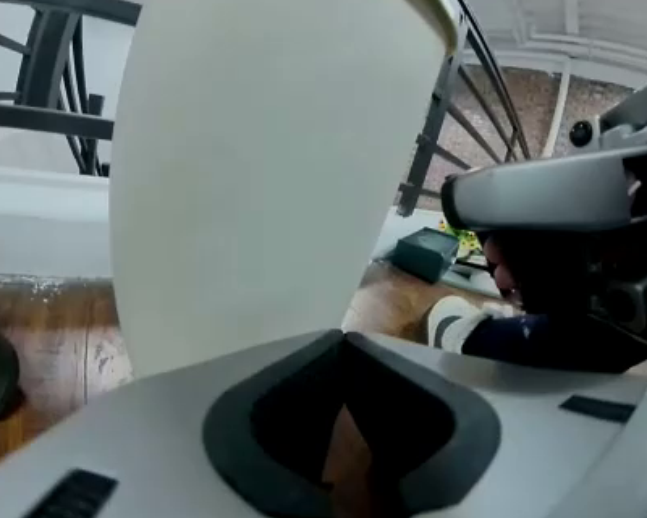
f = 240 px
Prompt: Estimate how far pixel column 356, row 324 lies from pixel column 515, row 68 in the physical scene.
(A) 877.2 cm
(B) 159.7 cm
(C) 281.7 cm
(D) 497.1 cm
Response: D

Prompt: how far apart pixel column 413, row 259 and pixel column 410, row 292
(A) 13.2 cm
(B) 8.4 cm
(C) 3.4 cm
(D) 5.3 cm
Response: A

Prompt: Tell me the distance from the camera to pixel column 502, row 4.
(A) 100.7 cm
(B) 59.4 cm
(C) 170.9 cm
(D) 35.0 cm
Response: C

Prompt: Which sits in front relative to the camera, pixel column 376, row 282 or pixel column 541, row 88?
(A) pixel column 541, row 88
(B) pixel column 376, row 282
Response: B

Prompt: Estimate the distance between the camera and pixel column 356, row 324.
(A) 42.8 cm
(B) 65.3 cm
Response: A

